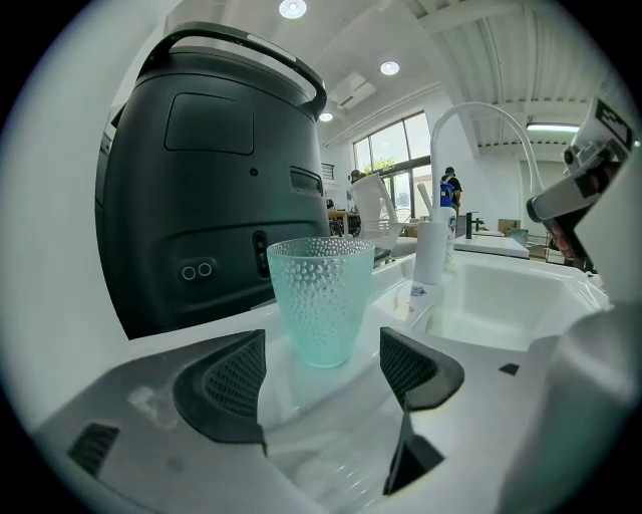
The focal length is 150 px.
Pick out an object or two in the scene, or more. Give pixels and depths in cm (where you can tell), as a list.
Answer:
- pale green dimpled glass cup (322, 300)
- black appliance (211, 170): 19.0 cm

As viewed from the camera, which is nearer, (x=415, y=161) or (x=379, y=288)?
(x=379, y=288)

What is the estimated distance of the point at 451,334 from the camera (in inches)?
5.16

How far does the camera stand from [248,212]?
247 mm

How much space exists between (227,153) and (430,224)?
368mm

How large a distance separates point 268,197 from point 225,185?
8.3cm

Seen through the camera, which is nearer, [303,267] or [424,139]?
[303,267]

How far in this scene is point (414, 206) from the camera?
4470 mm

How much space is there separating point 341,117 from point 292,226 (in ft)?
22.914

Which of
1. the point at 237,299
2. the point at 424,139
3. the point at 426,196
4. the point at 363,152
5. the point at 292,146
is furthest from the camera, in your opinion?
the point at 363,152

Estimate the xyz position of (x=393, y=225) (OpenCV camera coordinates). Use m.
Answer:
(0.445, -0.202, 0.898)

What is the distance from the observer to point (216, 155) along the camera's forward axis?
190mm

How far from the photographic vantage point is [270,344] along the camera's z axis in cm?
12.5

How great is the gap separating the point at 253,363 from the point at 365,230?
48.45 inches

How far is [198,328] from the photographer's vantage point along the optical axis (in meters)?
0.122

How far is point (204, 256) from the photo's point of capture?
20.1 centimetres

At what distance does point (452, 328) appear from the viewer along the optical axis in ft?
0.458

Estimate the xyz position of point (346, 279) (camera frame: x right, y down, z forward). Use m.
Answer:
(0.012, 0.012, 0.079)
